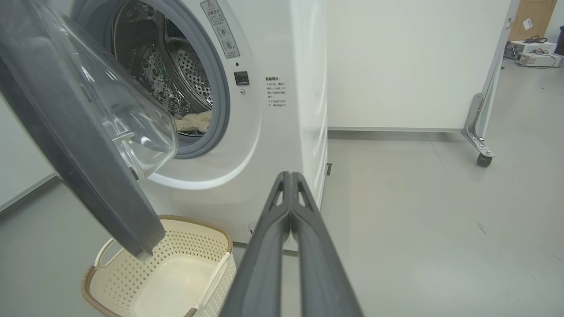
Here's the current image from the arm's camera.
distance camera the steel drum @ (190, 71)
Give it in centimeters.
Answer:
Looking through the camera, the steel drum @ (190, 71) is about 66.7 centimeters away.
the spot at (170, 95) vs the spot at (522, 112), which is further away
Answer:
Between the spot at (170, 95) and the spot at (522, 112), the greater distance from the camera belongs to the spot at (522, 112).
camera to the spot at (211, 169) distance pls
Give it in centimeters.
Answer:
The picture puts the spot at (211, 169) at a depth of 45.5 centimeters.
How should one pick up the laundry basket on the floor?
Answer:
One should grasp it by its handles and lift it clear of the open door above it.
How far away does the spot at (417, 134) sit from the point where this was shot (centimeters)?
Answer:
The depth at the spot at (417, 134) is 99.2 centimeters.
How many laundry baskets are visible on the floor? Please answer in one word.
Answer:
One
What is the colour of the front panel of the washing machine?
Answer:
The front panel of the washing machine is white.
